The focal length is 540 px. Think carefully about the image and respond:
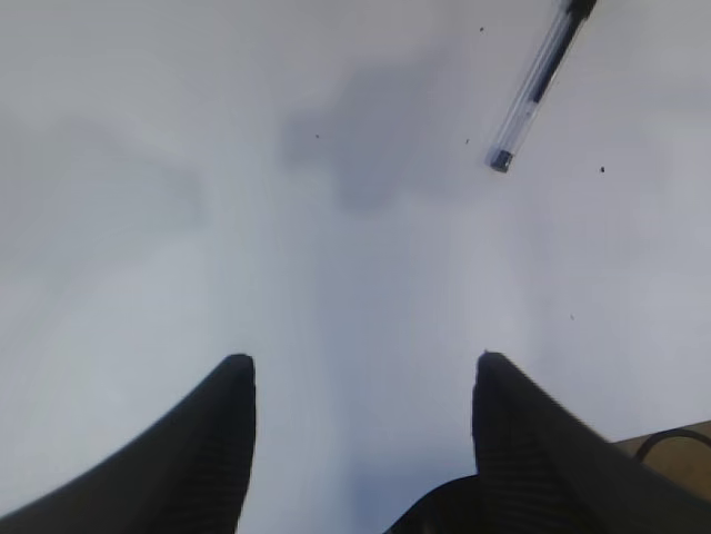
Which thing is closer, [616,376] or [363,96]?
[363,96]

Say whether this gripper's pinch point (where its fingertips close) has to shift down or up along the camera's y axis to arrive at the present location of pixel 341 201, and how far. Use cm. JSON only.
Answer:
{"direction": "up", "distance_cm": 5.4}

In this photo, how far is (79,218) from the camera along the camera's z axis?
239 mm

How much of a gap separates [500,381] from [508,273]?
18.1 cm

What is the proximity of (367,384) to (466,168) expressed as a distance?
4.57 inches

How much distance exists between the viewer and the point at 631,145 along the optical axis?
0.281 m

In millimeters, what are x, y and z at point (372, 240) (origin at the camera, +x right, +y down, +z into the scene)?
(8, -4, 262)

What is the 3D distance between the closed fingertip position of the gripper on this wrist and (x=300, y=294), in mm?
141

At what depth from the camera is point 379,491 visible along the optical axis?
27.4cm

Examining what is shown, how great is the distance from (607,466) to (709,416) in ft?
0.940

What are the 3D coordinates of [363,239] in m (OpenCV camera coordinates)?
(0.004, -0.004, 0.261)

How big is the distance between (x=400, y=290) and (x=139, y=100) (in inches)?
5.75

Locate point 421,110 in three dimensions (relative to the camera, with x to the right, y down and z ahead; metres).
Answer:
(0.031, -0.066, 0.260)

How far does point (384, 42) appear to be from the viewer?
25.4 cm

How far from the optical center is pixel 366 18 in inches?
9.91

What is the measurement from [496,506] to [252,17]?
217 millimetres

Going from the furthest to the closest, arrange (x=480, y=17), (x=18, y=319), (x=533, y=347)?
1. (x=533, y=347)
2. (x=480, y=17)
3. (x=18, y=319)

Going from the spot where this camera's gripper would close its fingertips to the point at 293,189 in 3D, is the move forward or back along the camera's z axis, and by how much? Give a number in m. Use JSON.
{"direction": "forward", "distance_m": 0.133}

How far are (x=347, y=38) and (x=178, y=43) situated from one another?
0.074 m

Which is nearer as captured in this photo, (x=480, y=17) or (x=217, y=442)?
(x=217, y=442)

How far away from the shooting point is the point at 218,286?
0.826 ft

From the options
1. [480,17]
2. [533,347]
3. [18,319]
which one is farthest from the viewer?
[533,347]

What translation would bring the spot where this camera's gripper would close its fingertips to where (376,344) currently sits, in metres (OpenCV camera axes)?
(0.008, 0.015, 0.147)

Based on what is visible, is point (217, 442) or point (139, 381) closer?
point (217, 442)

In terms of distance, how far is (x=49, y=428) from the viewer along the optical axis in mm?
245

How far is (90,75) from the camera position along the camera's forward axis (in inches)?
9.22

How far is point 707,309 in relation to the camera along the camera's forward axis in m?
0.298
